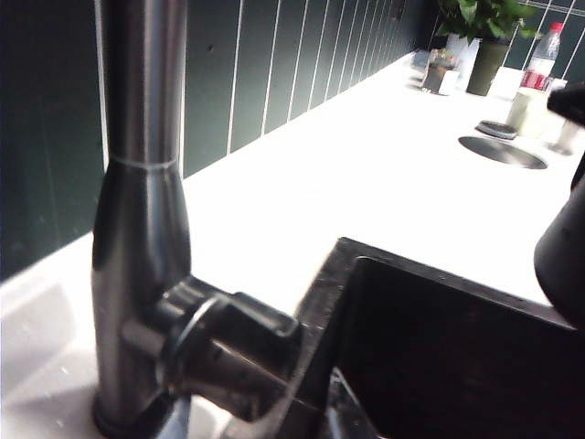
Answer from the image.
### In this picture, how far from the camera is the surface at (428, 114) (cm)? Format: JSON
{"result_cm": 96}

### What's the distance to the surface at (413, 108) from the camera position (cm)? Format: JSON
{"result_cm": 99}

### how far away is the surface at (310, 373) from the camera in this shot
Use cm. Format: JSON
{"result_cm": 28}

